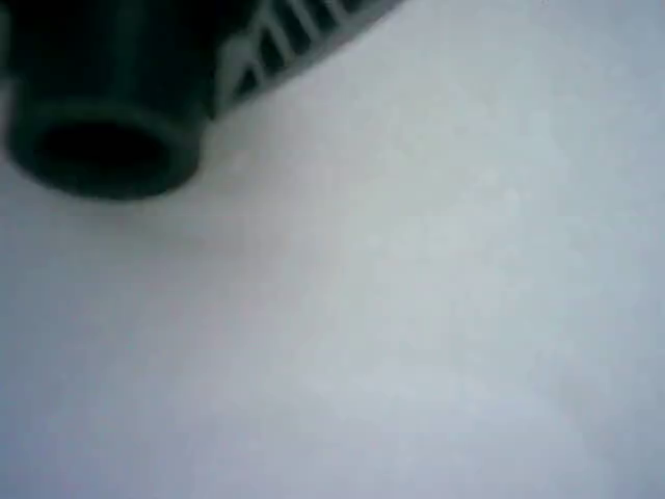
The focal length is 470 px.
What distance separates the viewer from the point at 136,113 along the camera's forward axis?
64 millimetres

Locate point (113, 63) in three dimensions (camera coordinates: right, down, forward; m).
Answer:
(-0.031, -0.025, 0.062)

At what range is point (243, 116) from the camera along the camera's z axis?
0.353ft

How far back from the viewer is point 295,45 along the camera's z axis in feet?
0.229

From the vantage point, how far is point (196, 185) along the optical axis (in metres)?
0.113

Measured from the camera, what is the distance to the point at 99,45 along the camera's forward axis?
62 mm

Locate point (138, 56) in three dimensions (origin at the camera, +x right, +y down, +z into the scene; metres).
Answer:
(-0.028, -0.026, 0.063)

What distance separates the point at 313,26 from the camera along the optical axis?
2.64 inches

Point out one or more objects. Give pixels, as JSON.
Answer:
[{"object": "black sleeve", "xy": [105, 136]}]

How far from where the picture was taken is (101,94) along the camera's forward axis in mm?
62

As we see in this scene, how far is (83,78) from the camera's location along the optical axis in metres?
0.062
